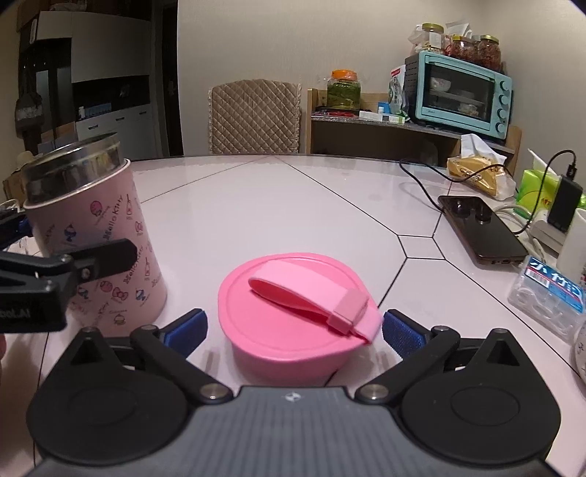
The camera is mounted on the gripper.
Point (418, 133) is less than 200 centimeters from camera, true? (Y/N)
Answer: Y
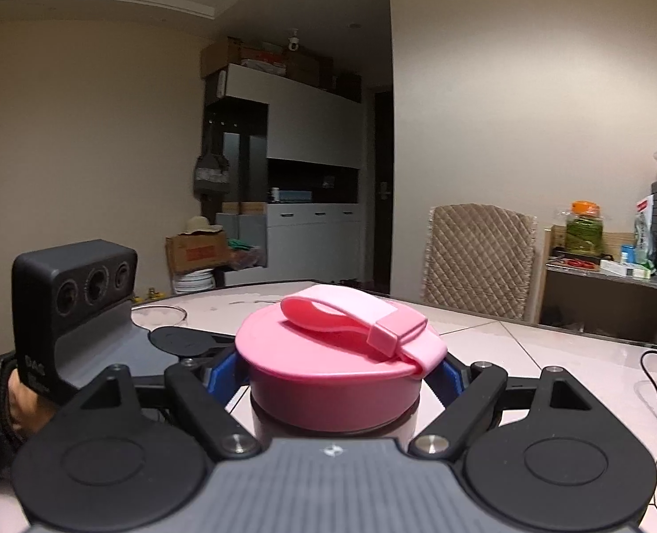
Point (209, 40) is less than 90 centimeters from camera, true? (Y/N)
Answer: N
